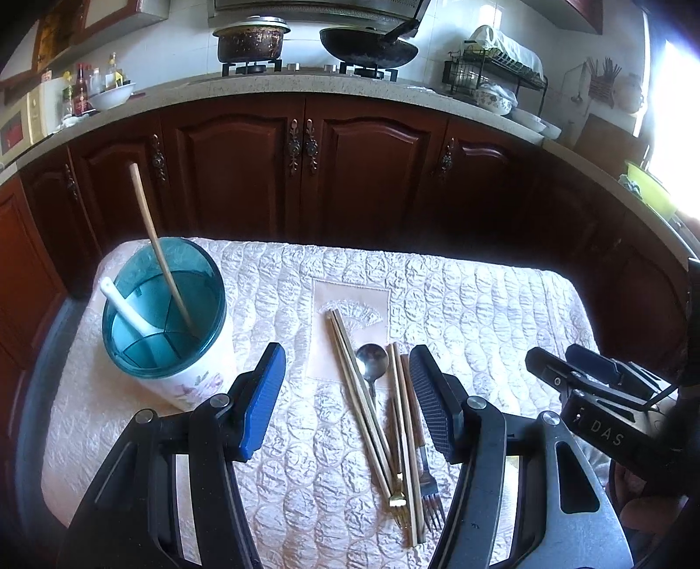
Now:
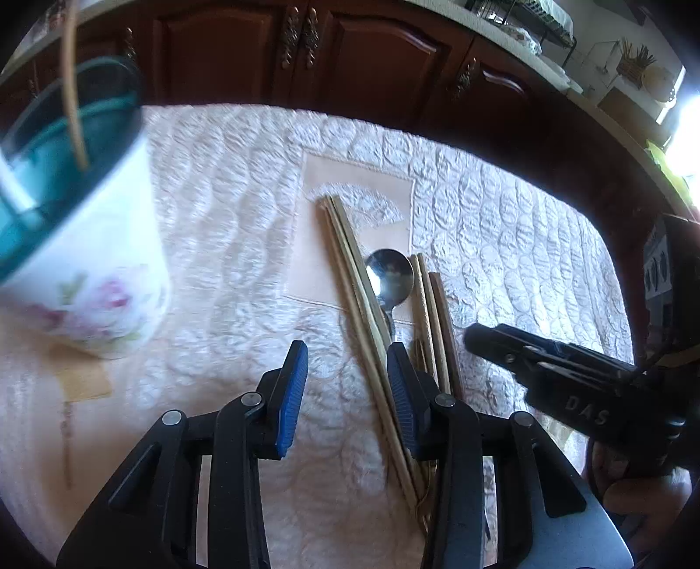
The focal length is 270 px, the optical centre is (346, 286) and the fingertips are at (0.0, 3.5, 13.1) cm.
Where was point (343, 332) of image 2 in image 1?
[343, 396]
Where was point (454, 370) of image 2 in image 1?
[415, 417]
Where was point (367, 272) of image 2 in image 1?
[356, 359]
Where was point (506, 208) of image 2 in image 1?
[465, 293]
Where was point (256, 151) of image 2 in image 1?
[281, 281]
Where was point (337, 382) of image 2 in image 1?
[339, 424]
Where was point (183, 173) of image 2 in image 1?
[234, 296]
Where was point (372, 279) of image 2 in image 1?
[359, 364]
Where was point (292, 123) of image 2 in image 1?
[303, 258]
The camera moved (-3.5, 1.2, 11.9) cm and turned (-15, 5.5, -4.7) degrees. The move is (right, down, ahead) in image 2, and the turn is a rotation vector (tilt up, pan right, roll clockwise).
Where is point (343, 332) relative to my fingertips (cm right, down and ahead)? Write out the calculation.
Same point in image 1: (343, 396)
Lens distortion: small
Corrected for the turn = (343, 396) rotated by (15, -5.5, 4.7) degrees = (312, 319)
Disparity in x = 312 − 343 = -31 px
Pixels from centre = 312 − 346 = -34 px
Depth = (focal length × move right − pixels from centre × move ahead) / disparity = (270 × (-3.5) − (-34) × 11.9) / (-31) = (-945 − (-404.6)) / (-31) = -540.4 / (-31) = 17.4 cm
Right of the camera = (x − centre x) × depth / focal length = (343 − 346) × 17.4 / 270 = -0.2 cm
Down from the camera = (y − centre y) × depth / focal length = (332 − 286) × 17.4 / 270 = 3.0 cm
From the fingertips = (right, down, depth) − fingertips = (-0.2, 3.0, 17.4) − (0.0, 3.5, 13.1) = (-0.2, -0.5, 4.3) cm
Between the fingers? no
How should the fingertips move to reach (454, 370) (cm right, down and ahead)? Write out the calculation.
Same point in image 1: (415, 417)
Lens distortion: noticeable, but triangulation still works here
Corrected for the turn = (415, 417) rotated by (15, -5.5, 4.7) degrees = (376, 340)
Disparity in x = 376 − 454 = -78 px
Pixels from centre = 376 − 346 = 30 px
Depth = (focal length × move right − pixels from centre × move ahead) / disparity = (270 × (-3.5) − 30 × 11.9) / (-78) = (-945 − 357) / (-78) = -1302 / (-78) = 16.7 cm
Right of the camera ≈ 7.4 cm
Down from the camera ≈ 5.7 cm
From the fingertips = (right, down, depth) − fingertips = (7.4, 5.7, 16.7) − (0.0, 3.5, 13.1) = (7.4, 2.2, 3.6) cm
Between the fingers? no
